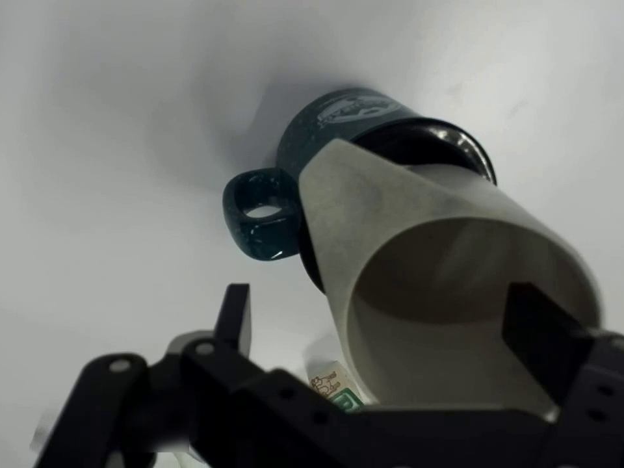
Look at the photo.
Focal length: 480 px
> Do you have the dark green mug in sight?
yep
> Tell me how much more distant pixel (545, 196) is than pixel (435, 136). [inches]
By about 6.1 in.
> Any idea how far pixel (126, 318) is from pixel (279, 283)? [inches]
My estimate is 4.4 in.
